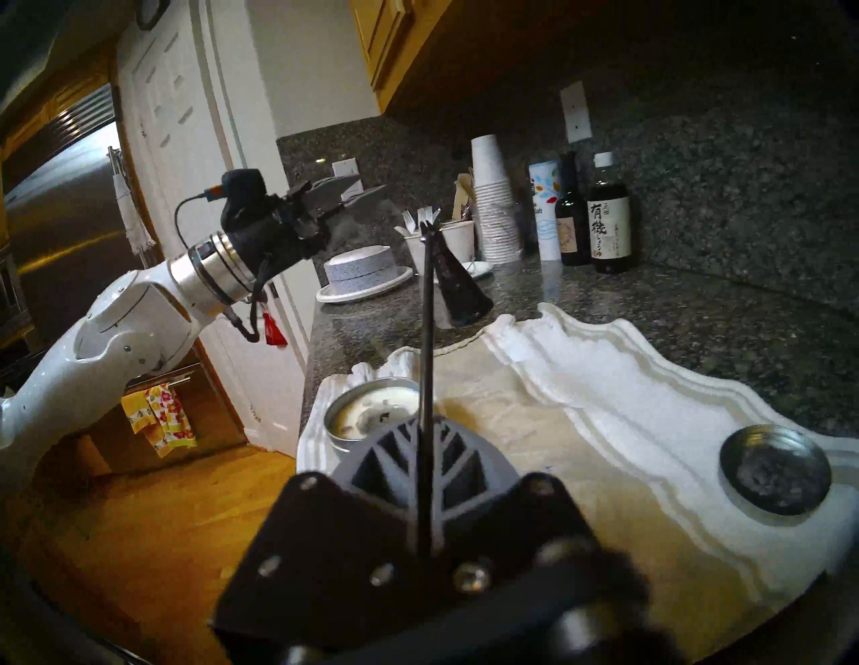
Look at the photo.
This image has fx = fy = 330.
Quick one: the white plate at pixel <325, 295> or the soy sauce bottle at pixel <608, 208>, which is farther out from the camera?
the white plate
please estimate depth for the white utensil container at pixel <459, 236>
85.0 centimetres
